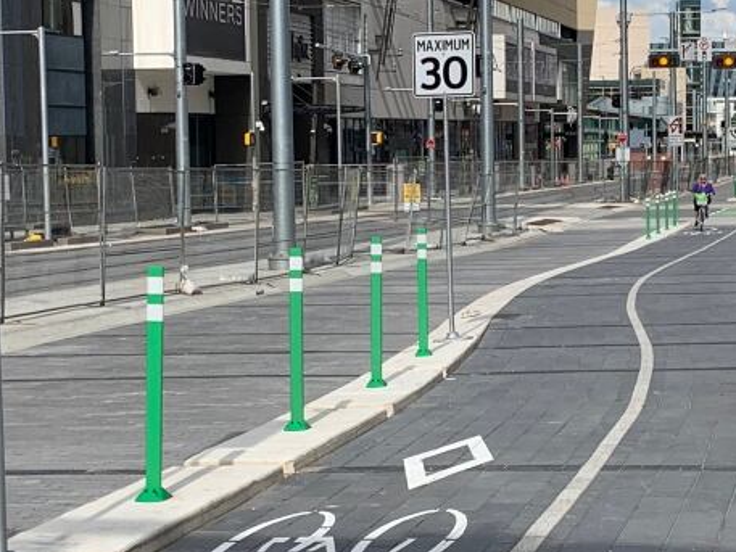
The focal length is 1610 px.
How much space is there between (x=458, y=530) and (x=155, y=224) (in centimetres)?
2447

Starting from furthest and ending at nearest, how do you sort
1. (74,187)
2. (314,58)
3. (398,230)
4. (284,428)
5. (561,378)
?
(314,58) → (398,230) → (74,187) → (561,378) → (284,428)

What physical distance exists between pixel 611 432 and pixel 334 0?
6382cm

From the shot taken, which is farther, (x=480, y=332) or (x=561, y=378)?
(x=480, y=332)

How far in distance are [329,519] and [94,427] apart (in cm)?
388

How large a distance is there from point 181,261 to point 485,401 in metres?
12.6

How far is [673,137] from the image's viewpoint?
69376 millimetres

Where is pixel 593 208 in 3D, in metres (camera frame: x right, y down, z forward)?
(9.43, -2.83, 66.96)

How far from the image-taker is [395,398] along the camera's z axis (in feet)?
42.3

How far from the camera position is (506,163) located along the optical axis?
5416 cm

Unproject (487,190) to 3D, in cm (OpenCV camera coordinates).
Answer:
(319, -229, 4296)

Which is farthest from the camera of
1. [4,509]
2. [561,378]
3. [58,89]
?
[58,89]

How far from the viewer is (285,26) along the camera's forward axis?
96.9 ft

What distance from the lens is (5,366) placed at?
1667 centimetres

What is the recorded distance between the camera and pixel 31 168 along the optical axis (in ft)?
94.1

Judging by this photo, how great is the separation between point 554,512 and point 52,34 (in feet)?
152

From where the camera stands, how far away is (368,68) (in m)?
70.6

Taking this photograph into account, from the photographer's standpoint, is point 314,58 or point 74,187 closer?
point 74,187

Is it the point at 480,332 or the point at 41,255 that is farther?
the point at 41,255

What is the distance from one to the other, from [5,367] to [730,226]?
120 feet

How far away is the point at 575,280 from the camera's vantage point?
2722 cm

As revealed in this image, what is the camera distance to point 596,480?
31.4 ft

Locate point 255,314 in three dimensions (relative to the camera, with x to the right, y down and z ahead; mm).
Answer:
(-1522, 522, 21799)
